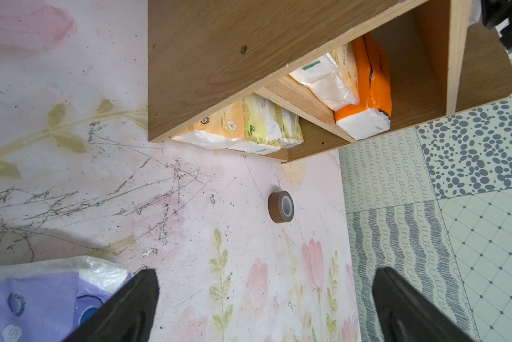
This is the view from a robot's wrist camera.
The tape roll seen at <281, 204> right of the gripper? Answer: Yep.
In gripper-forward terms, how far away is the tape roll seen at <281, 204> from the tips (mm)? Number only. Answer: 302
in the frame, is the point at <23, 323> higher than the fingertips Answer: Nope.
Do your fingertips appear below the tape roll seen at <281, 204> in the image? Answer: Yep.
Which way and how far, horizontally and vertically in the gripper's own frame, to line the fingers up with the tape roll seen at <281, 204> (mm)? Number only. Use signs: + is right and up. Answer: 30, -213
